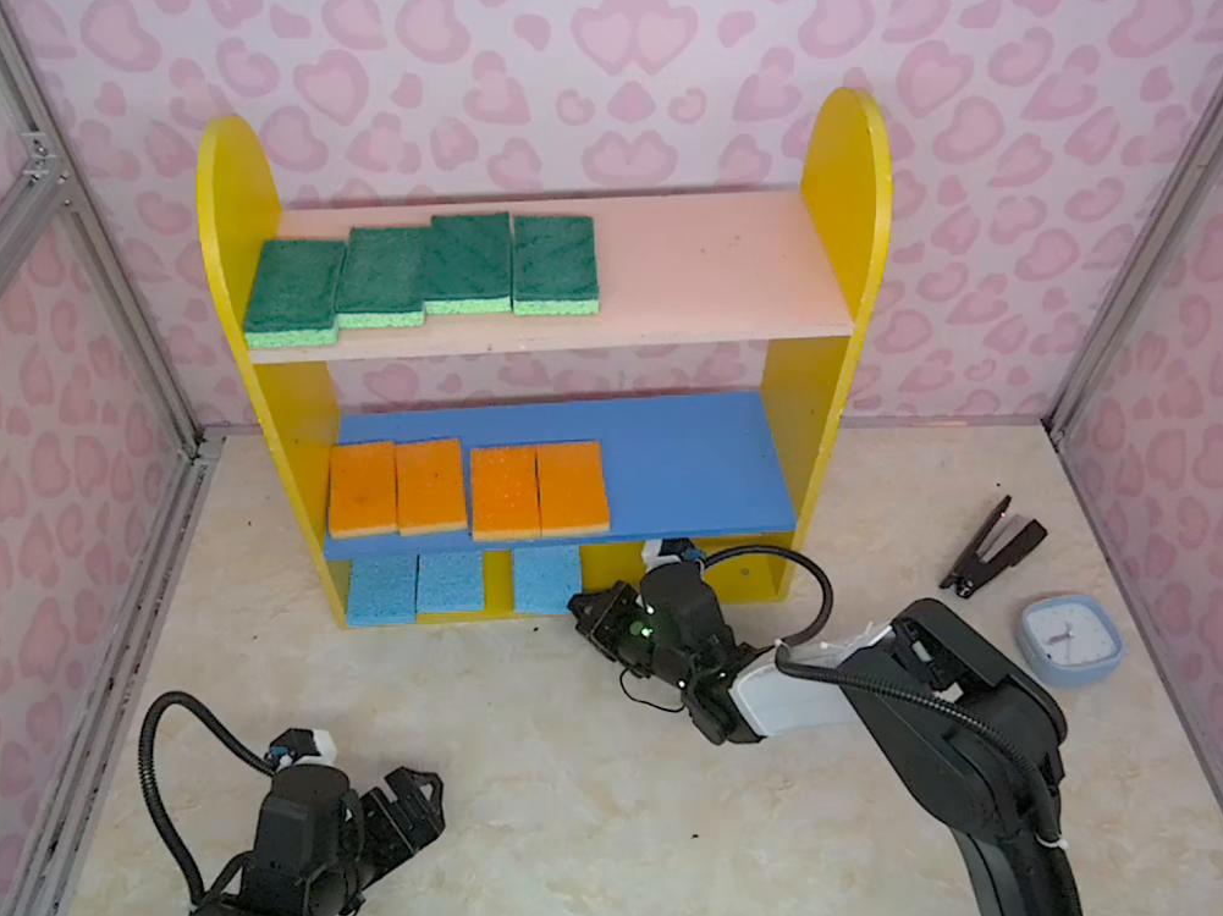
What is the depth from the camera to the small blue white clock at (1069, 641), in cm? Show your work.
True size ≈ 9.9 cm
Edge pixels: (1069, 595), (1069, 687)
Apparent size = 687 - 595 = 92 px
Focal length ≈ 910 px
Depth = focal length × true size / apparent size = 910 × 9.9 / 92 = 97.9 cm
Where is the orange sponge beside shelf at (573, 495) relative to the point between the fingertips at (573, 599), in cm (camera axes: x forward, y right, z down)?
-5.1, 0.0, -11.4
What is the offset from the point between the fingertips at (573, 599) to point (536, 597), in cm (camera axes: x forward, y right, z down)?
-0.8, -4.0, -0.2
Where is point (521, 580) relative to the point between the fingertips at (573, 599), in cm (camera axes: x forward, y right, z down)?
-0.6, -5.7, -2.1
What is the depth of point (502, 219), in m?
0.802
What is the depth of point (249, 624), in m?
1.044
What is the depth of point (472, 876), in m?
0.862
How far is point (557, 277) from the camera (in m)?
0.751
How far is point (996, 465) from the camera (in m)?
1.199
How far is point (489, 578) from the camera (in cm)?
105.4
